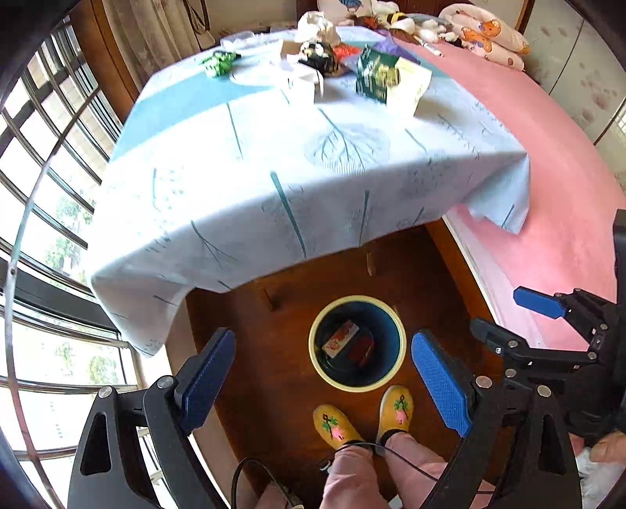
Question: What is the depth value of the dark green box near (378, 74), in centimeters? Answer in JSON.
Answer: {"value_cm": 22.1}

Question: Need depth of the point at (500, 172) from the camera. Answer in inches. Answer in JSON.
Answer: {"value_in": 11.7}

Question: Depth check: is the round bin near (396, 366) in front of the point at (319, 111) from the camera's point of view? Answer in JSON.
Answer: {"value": false}

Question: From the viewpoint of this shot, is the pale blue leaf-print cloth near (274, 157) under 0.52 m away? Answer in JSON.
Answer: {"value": true}

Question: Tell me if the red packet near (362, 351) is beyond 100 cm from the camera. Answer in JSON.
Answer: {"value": false}

